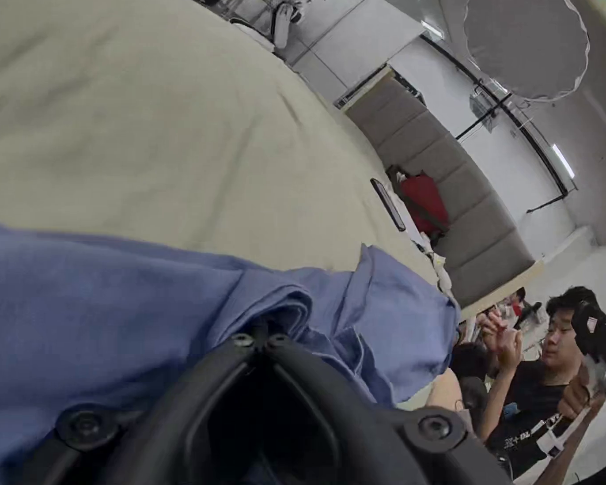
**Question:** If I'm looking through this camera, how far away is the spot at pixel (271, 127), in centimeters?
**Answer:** 31.3 cm

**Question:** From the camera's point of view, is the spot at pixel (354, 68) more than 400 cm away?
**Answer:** nope

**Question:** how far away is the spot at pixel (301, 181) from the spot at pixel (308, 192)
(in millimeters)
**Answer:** 17 mm

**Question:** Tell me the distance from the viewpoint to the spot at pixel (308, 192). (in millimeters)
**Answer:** 294 mm

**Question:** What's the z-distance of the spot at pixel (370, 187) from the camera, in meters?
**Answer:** 0.629 m

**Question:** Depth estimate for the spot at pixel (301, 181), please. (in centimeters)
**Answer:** 29.7 cm

